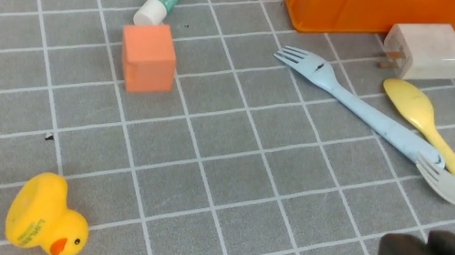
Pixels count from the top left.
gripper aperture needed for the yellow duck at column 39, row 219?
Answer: roughly 1.9 inches
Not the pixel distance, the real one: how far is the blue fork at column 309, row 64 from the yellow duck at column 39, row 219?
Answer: roughly 10.2 inches
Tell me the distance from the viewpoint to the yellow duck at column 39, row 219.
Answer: roughly 12.6 inches
